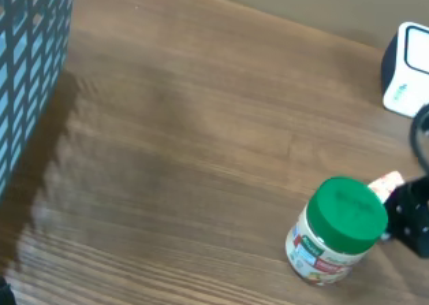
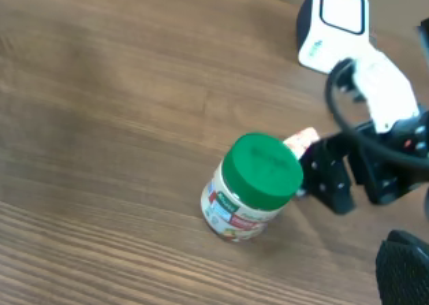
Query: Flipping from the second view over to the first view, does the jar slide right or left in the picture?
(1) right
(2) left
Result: (1)
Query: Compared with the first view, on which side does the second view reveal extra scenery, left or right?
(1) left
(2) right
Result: (2)
